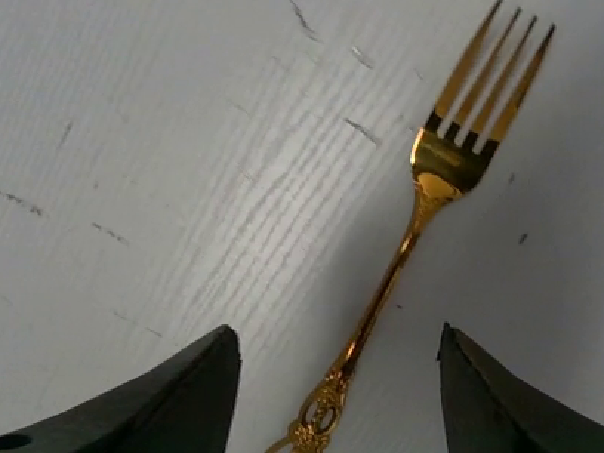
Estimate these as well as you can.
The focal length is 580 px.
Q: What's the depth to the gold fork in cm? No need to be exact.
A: 21 centimetres
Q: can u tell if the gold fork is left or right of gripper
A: right
